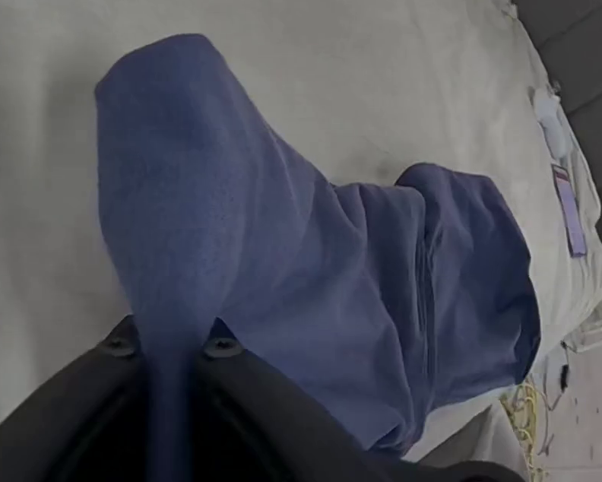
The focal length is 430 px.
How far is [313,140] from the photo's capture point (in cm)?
28.3

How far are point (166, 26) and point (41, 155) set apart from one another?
11.5 centimetres

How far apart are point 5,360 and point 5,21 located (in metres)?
0.156

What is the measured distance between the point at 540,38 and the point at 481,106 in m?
0.476

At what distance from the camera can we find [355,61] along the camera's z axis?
34.7 centimetres

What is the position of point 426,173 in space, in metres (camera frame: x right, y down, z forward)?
(0.098, -0.047, 0.327)

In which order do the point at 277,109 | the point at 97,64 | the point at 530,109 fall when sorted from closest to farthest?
the point at 97,64
the point at 277,109
the point at 530,109

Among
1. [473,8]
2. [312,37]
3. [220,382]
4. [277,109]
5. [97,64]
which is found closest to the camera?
[220,382]

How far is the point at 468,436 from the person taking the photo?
475 mm

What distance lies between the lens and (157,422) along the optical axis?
3.54 inches

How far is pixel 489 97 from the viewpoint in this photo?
567 mm

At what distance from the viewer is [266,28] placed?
0.915 ft

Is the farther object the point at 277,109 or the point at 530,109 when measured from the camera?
the point at 530,109

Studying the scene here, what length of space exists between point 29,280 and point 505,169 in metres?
0.555

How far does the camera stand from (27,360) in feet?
0.455

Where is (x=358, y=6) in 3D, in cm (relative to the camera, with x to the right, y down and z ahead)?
(6.7, -22.3, 38.3)

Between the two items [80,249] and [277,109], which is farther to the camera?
[277,109]

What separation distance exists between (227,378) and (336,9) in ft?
1.170

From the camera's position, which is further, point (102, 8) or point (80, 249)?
point (102, 8)

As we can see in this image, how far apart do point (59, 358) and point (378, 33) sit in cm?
39.1

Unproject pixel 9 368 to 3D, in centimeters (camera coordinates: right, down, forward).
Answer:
(-10.3, 5.4, 13.3)

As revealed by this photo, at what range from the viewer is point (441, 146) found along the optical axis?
41.8 centimetres

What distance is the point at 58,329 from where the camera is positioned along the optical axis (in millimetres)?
150
